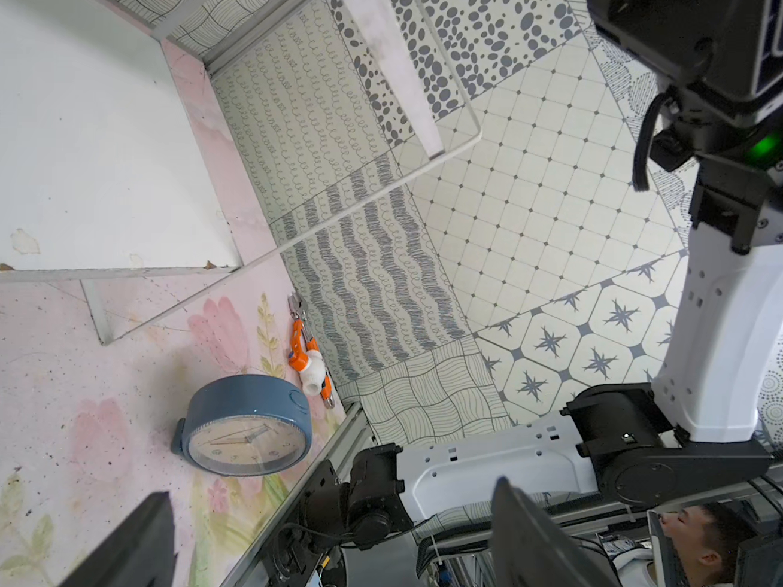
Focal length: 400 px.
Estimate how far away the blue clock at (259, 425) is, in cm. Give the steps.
Real size ≈ 12.5 cm
Endpoints: (178, 425), (310, 425)
Apparent size = 310 − 178 = 132 px
Depth = focal length × real size ÷ apparent size = 400 × 12.5 ÷ 132 = 37.9 cm
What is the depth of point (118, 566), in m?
0.072
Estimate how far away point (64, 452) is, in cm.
30.9
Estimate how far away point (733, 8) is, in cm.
15.9
